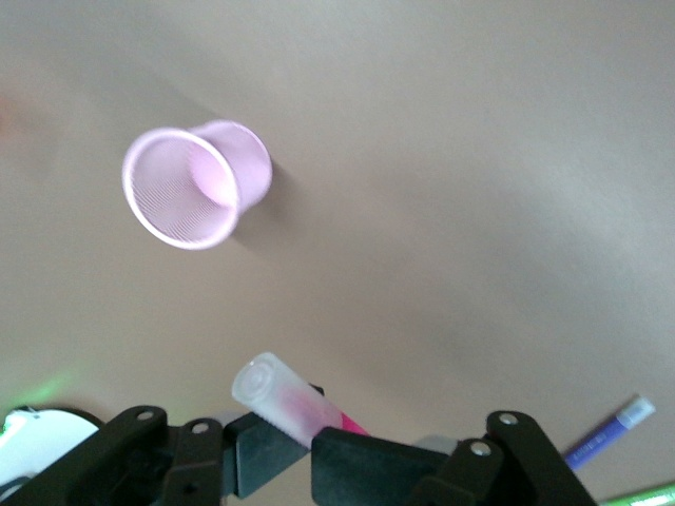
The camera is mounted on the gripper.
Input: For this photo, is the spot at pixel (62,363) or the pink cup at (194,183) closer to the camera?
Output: the pink cup at (194,183)
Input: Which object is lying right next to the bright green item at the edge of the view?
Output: A blue-purple pen with a pale end
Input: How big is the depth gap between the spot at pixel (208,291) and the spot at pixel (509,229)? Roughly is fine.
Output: 0.07 m
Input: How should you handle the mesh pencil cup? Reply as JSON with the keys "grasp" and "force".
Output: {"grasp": "pinch across the outside of the cup's body", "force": "gentle, to avoid denting the mesh"}
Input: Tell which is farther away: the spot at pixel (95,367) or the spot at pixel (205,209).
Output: the spot at pixel (95,367)
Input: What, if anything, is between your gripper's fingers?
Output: A marker with a translucent whitish end and a pink part
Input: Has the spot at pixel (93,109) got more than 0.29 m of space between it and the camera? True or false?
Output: true
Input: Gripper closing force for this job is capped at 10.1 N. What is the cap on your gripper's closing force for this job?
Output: 10.1 N
